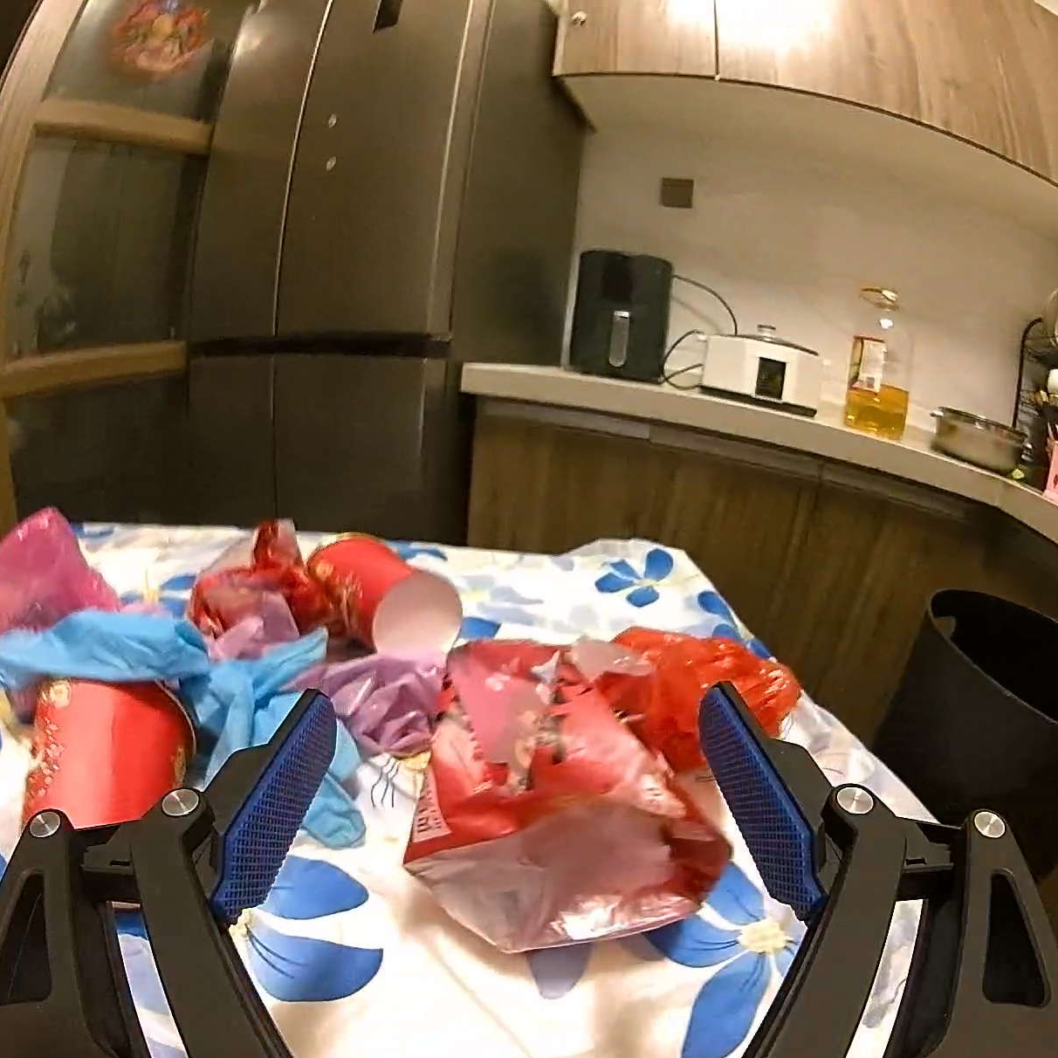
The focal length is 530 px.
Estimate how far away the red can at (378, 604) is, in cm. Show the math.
Actual span ≈ 4.7 cm
Opposite edges: (358, 640), (404, 561)
Span in pixels = sqrt((404 - 358)^2 + (640 - 561)^2) = 91 px
Distance = focal length * actual span / span in pixels = 530 * 4.7 / 91 = 27.4 cm
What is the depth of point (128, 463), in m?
1.052
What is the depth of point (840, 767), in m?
0.240
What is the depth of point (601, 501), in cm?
91.7
